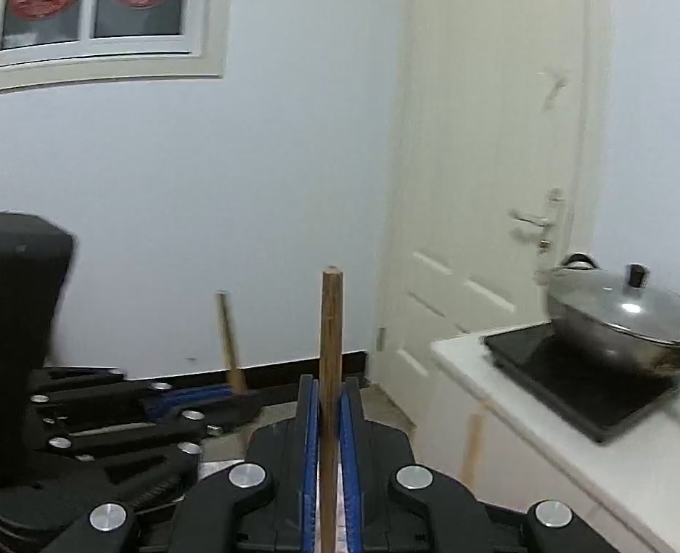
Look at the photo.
Question: Please report the distance between the lens and pixel [425, 320].
Answer: Pixel [425, 320] has a depth from the camera of 1.64 m.

Question: What's the z-distance of pixel [657, 212] from the camera?
Answer: The range from the camera to pixel [657, 212] is 0.77 m.

Question: Tell me which of pixel [273, 11] and pixel [527, 242] sits nearer to the lens.
Answer: Pixel [273, 11] and pixel [527, 242] differ in depth, and the closer of them is pixel [527, 242].

Question: In this picture, how far from the camera is pixel [187, 99]?
Answer: Along the camera's viewing axis, pixel [187, 99] is 1.42 m out.

Question: At what distance from the camera does pixel [234, 219] appear?
Answer: The camera's distance to pixel [234, 219] comes out to 1.63 m.

